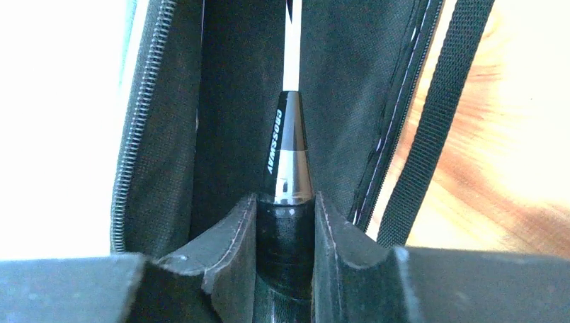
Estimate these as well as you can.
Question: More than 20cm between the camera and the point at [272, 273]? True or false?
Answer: false

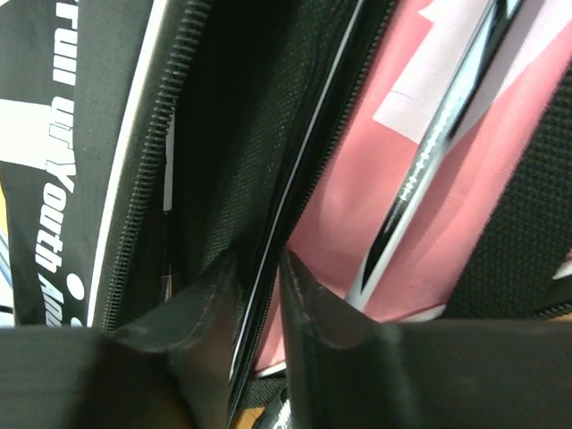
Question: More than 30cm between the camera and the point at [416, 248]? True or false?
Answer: false

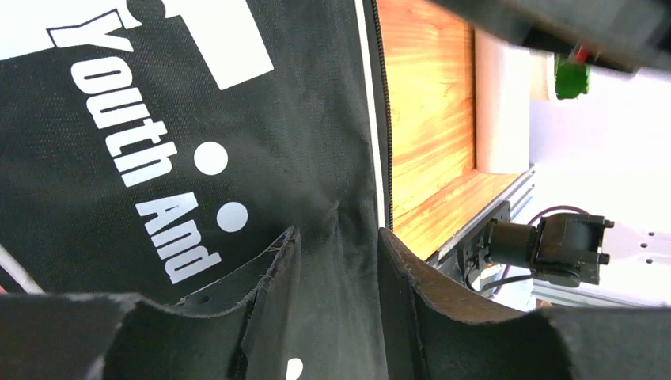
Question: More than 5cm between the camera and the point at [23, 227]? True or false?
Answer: true

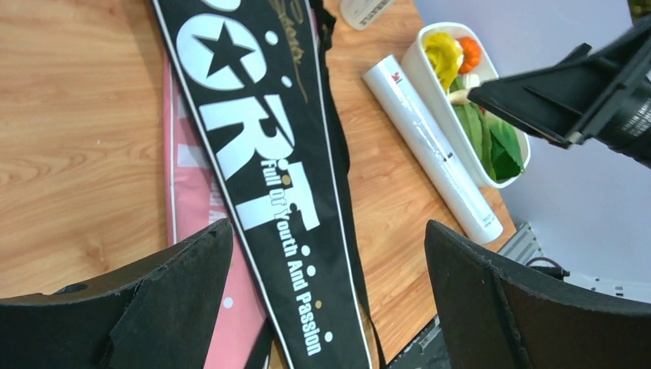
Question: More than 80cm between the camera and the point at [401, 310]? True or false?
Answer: false

